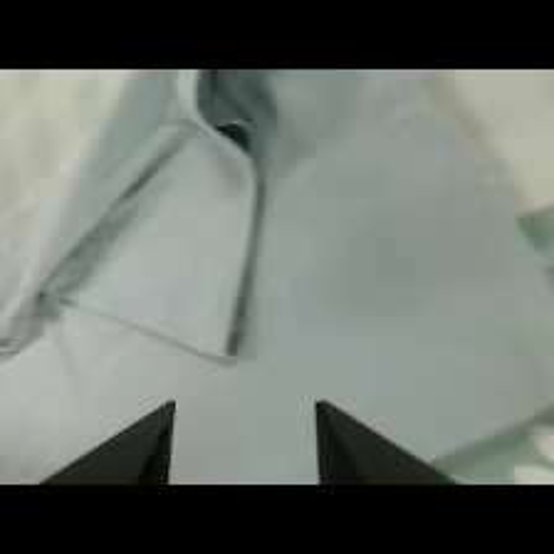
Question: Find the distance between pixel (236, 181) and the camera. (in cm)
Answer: About 35.0 centimeters

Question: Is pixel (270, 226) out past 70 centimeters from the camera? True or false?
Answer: False

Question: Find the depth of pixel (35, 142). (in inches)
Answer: About 19.8 inches

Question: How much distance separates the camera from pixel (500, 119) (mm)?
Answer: About 244 millimeters

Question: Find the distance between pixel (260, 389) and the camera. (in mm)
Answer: About 344 millimeters

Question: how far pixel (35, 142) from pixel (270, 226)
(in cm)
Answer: About 28.0 centimeters

